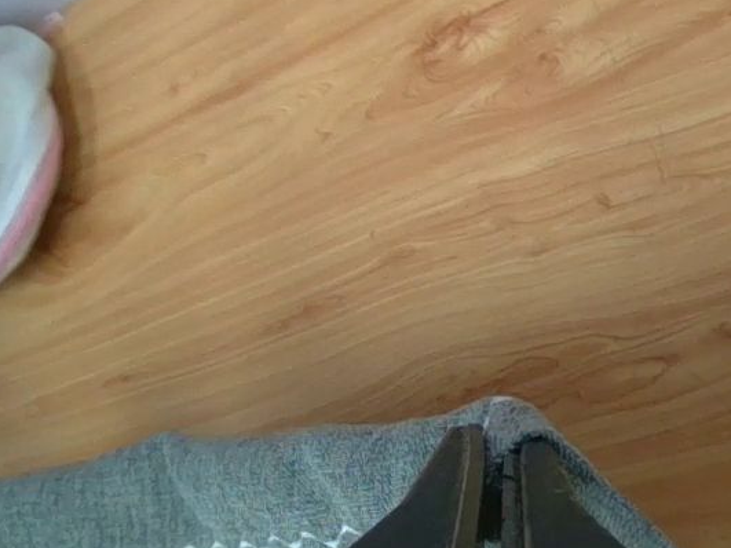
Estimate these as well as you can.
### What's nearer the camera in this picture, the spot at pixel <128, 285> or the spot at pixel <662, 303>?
the spot at pixel <662, 303>

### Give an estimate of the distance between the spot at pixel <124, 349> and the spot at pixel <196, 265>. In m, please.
0.075 m

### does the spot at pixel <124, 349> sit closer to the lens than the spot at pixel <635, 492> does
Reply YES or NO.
NO

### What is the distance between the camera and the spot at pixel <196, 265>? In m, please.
0.548 m

